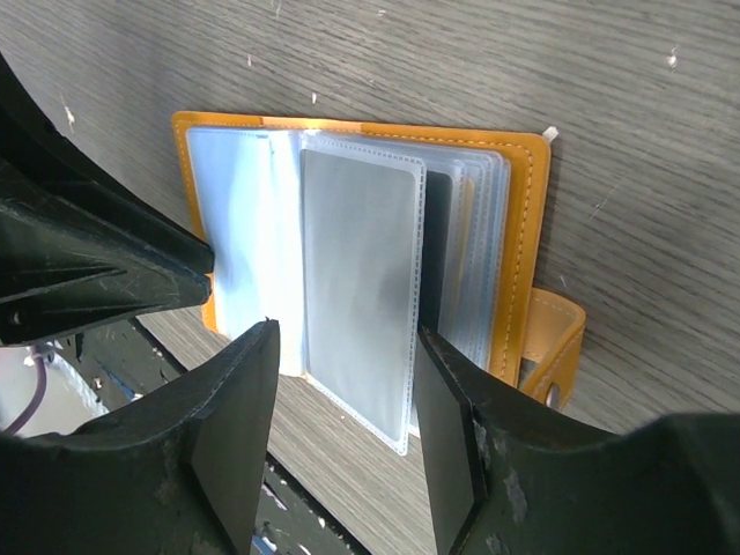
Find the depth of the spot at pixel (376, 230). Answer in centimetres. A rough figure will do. I'd estimate 15 centimetres.
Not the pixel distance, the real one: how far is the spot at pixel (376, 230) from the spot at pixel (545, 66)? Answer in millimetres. approx 61 millimetres
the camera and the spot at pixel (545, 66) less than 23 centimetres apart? yes
